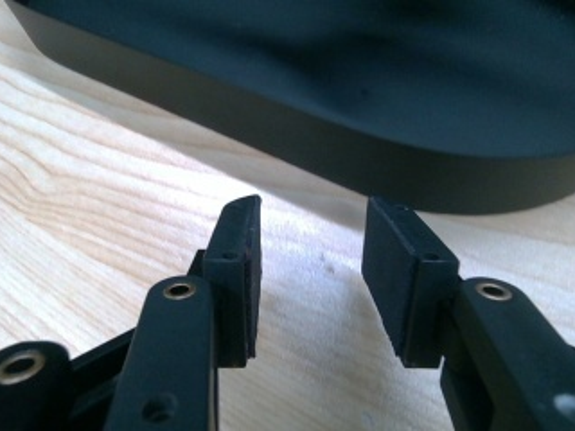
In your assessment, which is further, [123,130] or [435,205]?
[123,130]

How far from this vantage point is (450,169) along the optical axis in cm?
10.7

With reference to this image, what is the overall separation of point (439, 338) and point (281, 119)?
0.253ft

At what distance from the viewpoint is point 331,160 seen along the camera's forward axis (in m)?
0.13

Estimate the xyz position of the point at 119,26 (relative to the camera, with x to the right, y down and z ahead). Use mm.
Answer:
(-81, -91, 186)

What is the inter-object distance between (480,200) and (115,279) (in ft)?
0.38

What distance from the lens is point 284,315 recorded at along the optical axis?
113 millimetres

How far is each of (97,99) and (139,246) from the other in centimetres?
7.7

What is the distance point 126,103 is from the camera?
162mm

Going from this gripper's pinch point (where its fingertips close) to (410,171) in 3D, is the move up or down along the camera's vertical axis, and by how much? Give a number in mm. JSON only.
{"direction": "up", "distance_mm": 19}

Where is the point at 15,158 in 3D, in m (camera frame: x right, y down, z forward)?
(-0.106, -0.022, 0.149)

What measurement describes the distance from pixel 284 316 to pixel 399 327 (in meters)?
0.04

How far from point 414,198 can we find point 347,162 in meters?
0.02

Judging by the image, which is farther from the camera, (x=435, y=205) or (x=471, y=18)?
(x=471, y=18)

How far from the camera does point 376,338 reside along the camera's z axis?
0.11m

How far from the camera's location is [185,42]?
177 millimetres

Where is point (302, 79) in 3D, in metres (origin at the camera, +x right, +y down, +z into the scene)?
(0.006, -0.056, 0.160)

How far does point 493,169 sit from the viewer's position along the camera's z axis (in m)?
0.10

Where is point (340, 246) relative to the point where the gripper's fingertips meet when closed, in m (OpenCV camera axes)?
(0.010, 0.003, 0.011)

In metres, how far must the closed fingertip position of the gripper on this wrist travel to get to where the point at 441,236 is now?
0.04

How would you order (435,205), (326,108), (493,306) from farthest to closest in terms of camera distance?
1. (326,108)
2. (435,205)
3. (493,306)

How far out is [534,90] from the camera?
15.1cm

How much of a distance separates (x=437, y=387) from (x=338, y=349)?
0.03 meters

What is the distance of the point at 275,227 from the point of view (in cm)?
12.9

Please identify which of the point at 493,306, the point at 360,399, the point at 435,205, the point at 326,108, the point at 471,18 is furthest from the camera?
the point at 471,18

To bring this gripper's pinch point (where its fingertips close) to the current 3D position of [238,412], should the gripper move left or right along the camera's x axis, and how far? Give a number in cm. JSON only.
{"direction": "left", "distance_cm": 2.0}

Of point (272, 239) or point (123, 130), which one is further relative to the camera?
point (123, 130)
